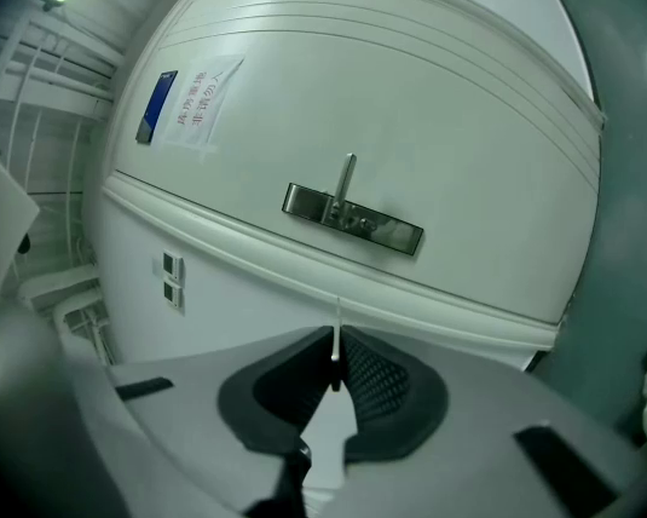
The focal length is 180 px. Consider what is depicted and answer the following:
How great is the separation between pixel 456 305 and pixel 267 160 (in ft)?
1.998

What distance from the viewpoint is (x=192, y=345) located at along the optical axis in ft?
1.995

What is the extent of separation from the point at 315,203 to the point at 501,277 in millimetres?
540

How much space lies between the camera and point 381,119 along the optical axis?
328 mm

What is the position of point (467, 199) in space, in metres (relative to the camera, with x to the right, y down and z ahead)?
(0.342, -0.135, 0.343)

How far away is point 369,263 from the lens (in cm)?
41.9

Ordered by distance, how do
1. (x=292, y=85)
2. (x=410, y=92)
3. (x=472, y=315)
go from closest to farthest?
(x=410, y=92) < (x=292, y=85) < (x=472, y=315)

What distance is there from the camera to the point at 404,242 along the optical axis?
1.272 feet

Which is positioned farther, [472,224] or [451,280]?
[451,280]

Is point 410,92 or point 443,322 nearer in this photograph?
point 410,92

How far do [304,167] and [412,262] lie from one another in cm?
33.8

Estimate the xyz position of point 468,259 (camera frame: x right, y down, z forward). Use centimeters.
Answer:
(36.2, 1.0, 38.0)

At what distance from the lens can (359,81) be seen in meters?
0.308

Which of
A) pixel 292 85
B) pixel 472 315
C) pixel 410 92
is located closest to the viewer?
pixel 410 92

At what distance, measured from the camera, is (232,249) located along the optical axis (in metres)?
0.444

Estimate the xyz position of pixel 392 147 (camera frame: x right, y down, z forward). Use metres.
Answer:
(0.152, -0.248, 0.342)

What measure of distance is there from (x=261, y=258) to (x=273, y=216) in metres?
0.107

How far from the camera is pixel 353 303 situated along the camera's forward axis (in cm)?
42.7

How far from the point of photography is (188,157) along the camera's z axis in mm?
417

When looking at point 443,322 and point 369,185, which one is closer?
point 369,185

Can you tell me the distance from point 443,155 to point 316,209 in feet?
1.066

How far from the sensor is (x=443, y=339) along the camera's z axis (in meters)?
0.424

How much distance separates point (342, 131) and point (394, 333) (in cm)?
51.5
